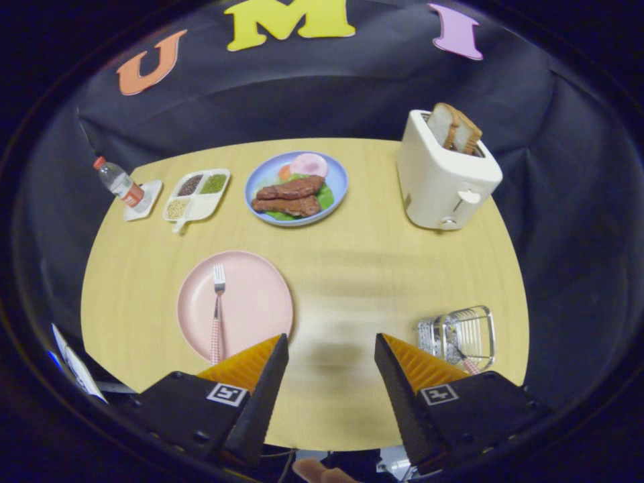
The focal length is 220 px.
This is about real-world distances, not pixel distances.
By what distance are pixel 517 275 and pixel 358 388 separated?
1.310 ft

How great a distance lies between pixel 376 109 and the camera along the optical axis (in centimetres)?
50.5

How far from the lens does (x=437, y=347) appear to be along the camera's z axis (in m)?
0.229

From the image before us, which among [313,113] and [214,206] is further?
[313,113]

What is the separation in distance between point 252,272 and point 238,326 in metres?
0.106

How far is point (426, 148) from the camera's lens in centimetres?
27.0

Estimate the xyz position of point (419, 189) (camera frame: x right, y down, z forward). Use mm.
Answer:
(158, -99, 319)

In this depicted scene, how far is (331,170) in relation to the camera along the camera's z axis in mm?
445

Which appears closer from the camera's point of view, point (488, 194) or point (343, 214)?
point (488, 194)

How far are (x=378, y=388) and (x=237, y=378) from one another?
26.0 centimetres

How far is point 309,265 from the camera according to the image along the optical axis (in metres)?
0.357

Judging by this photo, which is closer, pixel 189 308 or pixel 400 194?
pixel 189 308

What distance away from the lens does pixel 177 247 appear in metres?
0.384

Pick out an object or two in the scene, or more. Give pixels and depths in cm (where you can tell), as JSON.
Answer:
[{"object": "wire holder", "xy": [459, 335]}, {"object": "toaster", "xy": [443, 173], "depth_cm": 24.8}, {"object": "pink plate", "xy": [258, 295], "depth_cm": 32.5}, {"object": "bottle", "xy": [118, 182]}, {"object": "divided tray", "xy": [198, 194], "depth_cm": 42.8}]

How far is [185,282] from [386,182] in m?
0.459

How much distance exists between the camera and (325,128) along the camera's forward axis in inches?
22.75

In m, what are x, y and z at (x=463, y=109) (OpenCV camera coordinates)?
(0.436, -0.492, 0.440)

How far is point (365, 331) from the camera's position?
290 millimetres
